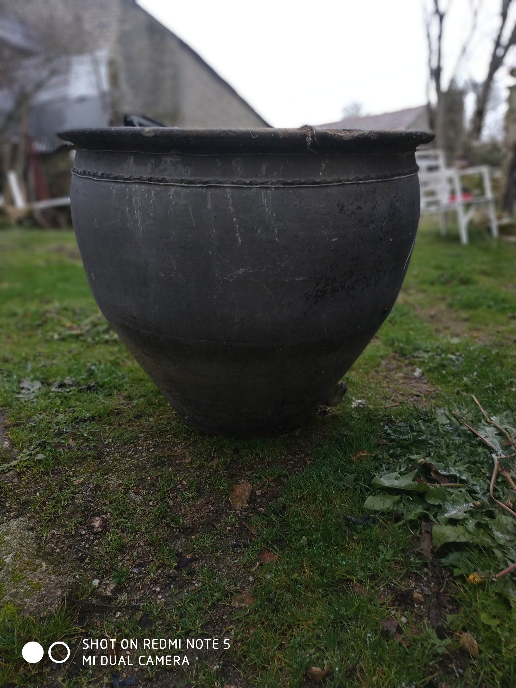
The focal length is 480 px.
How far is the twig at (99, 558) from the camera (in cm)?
94.4
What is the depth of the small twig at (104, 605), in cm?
80.3
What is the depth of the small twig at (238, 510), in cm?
105.2
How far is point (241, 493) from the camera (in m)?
1.119
